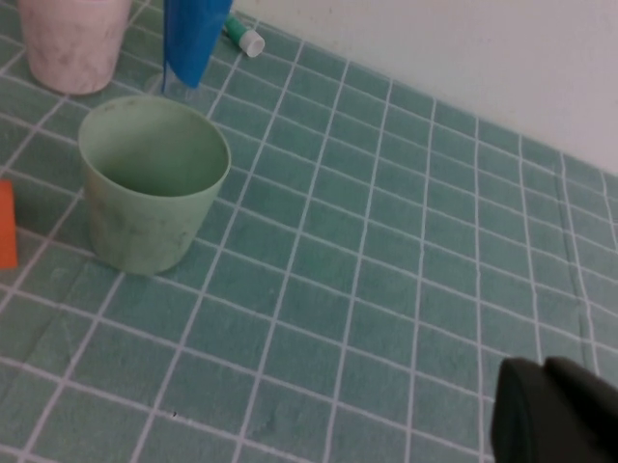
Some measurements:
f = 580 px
I'd like the distance from the camera to the green cup at (150,184). (in cm) 37.2 cm.
I'd like the distance from the camera to the surface at (126,249). (in cm) 33.1 cm.
I'd like the distance from the camera to the surface at (314,24). (in cm) 59.1 cm.
I'd like the distance from the camera to the surface at (243,363). (in cm) 34.8 cm.
